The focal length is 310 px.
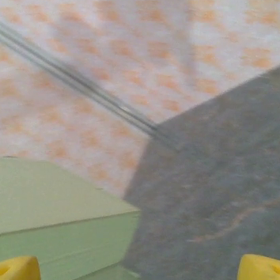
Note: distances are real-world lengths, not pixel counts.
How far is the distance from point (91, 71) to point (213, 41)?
1.201ft

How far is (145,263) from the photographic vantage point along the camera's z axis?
0.55 metres

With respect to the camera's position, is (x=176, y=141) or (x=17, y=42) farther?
(x=17, y=42)

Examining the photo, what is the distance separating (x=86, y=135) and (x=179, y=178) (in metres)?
0.33

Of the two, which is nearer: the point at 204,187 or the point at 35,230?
the point at 35,230

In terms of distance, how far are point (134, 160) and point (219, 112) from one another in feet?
1.13

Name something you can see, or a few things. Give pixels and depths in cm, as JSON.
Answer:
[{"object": "wall", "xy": [79, 37], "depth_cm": 69.6}]

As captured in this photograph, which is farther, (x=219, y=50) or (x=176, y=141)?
(x=176, y=141)

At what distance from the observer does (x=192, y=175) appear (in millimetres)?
574

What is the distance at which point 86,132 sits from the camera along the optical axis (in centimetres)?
84.7

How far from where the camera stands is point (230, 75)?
1.946ft

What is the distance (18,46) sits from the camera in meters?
0.79

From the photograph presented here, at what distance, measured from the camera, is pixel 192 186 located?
552 millimetres

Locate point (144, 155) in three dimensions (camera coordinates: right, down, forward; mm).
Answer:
(12, 43, 861)

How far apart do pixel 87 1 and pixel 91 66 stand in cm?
21.6

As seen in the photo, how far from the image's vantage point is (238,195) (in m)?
0.43

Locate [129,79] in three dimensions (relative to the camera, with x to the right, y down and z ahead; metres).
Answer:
(-0.026, -0.147, 0.762)

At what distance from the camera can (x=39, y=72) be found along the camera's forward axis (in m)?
0.82
